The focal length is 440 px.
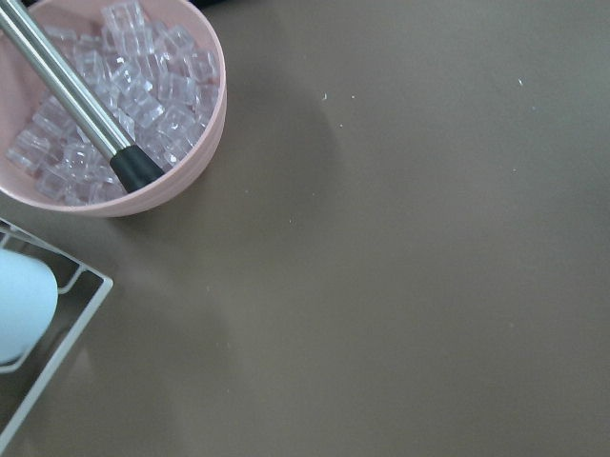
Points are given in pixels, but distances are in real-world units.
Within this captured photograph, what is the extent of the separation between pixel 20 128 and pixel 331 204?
265mm

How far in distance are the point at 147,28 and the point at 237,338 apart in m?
0.268

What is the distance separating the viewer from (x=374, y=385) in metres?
0.347

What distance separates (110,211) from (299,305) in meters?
0.162

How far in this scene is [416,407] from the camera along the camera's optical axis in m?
0.341

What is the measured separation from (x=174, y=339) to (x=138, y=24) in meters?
0.262

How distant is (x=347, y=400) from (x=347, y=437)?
2.7cm

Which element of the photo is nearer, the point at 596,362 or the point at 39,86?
the point at 596,362

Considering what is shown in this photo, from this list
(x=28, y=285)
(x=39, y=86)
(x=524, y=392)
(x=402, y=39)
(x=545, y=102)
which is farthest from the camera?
(x=402, y=39)

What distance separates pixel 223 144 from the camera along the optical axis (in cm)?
41.1

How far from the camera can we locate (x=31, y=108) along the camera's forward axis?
14.50 inches

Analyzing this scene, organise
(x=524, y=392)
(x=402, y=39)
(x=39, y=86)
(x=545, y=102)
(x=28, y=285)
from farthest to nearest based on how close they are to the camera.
(x=402, y=39) → (x=545, y=102) → (x=39, y=86) → (x=524, y=392) → (x=28, y=285)

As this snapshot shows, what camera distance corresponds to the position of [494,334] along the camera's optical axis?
353mm

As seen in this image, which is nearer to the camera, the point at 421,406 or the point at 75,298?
the point at 421,406

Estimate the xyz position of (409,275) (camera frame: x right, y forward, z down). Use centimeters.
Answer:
(8.6, 36.9, 3.7)

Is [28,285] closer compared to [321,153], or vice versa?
[28,285]

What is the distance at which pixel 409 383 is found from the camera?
0.346 meters

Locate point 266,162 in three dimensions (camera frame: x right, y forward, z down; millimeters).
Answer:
(-36, 404, -63)

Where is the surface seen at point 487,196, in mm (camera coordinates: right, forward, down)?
(158, 384, -30)

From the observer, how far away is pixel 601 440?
0.328 metres

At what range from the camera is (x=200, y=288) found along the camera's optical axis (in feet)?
1.231

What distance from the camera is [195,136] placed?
1.130 ft

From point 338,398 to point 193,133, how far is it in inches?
9.29
